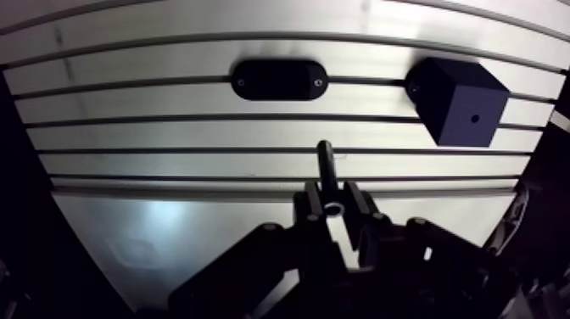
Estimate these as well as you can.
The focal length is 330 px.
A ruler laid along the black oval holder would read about 4 inches.
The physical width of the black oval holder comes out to 2 inches.
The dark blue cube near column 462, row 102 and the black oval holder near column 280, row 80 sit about 7 inches from each other.
